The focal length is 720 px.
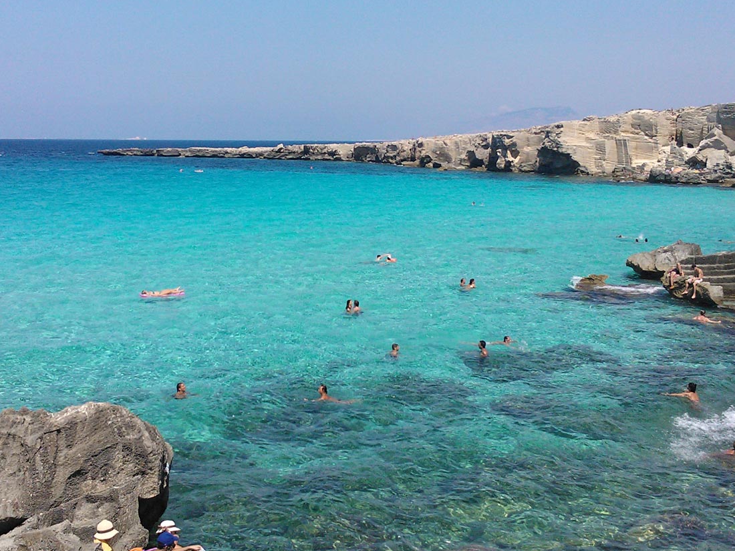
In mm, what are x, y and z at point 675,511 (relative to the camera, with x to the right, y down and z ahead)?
(4049, 3065, 10341)

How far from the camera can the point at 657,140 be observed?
71919 mm

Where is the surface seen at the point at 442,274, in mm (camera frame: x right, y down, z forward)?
(2620, -122, 26312)

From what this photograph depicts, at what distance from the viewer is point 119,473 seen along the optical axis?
875 centimetres

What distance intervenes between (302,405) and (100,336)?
6837 millimetres

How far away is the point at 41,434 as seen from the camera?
8402 mm

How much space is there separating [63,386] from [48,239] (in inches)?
771

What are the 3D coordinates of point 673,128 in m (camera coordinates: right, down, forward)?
(30.05, -14.72, 72.26)

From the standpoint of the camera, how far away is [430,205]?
48498 millimetres

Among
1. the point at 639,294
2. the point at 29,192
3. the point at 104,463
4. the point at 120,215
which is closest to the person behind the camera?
the point at 104,463

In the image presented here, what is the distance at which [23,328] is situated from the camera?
18266 mm

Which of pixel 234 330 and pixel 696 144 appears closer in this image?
pixel 234 330

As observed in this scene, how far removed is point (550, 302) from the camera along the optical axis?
22.2 meters

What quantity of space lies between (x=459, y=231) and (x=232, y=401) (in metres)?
24.0

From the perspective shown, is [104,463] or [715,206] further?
[715,206]

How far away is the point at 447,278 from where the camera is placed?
25628mm

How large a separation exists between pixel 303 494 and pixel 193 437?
9.21 feet

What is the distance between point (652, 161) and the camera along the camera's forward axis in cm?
6825

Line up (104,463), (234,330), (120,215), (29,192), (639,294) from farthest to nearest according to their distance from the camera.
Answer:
1. (29,192)
2. (120,215)
3. (639,294)
4. (234,330)
5. (104,463)

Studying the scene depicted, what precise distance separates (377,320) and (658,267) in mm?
11222

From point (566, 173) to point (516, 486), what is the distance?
6531 centimetres

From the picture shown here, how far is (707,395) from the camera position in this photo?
48.5ft

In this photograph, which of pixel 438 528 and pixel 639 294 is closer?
pixel 438 528
